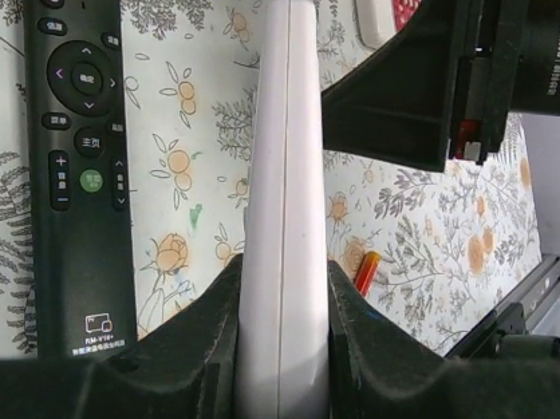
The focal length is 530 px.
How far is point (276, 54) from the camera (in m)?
0.143
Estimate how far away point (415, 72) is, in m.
0.234
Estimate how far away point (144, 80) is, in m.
0.241
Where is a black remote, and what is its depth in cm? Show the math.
Location: (71, 18)
Opposite edges: (30, 166), (126, 161)
Size in the image = sqrt((126 - 30)**2 + (166 - 161)**2) = 96 px
True size ~ 3.6 cm
Depth = focal length * true size / size in the image = 530 * 3.6 / 96 = 19.9 cm
